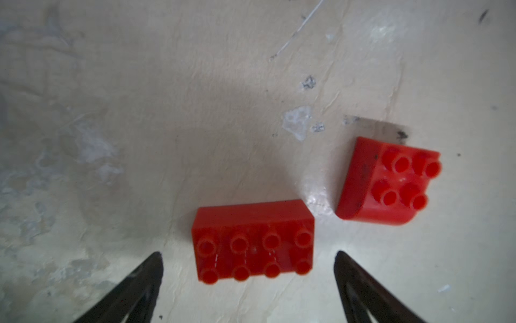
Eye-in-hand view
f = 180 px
Question: fingertips to the red lego at x=250, y=239, full move in tool frame pls
In centimetres, please. No need to be exact. Say it as you would aloud.
Answer: zero centimetres to the right; one centimetre up; zero centimetres forward

